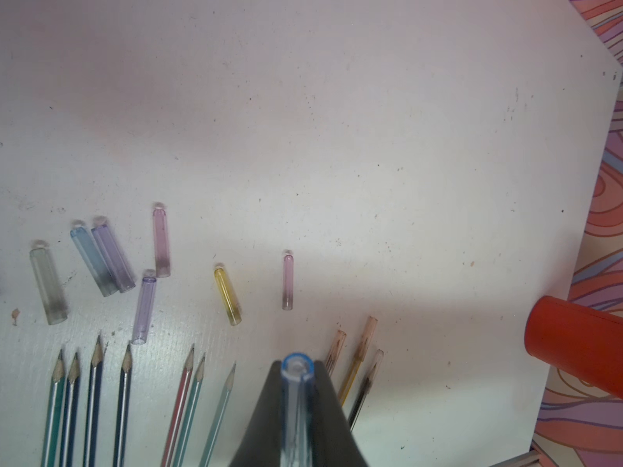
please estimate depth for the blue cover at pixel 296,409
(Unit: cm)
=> Roughly 8.2 centimetres.
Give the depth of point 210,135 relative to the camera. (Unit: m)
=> About 0.199 metres from the camera.
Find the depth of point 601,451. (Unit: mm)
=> Estimated at 499 millimetres.
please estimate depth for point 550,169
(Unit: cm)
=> Close to 44.0 centimetres.
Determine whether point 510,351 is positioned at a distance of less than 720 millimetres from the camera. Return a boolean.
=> true
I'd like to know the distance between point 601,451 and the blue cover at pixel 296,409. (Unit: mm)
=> approx 730 millimetres
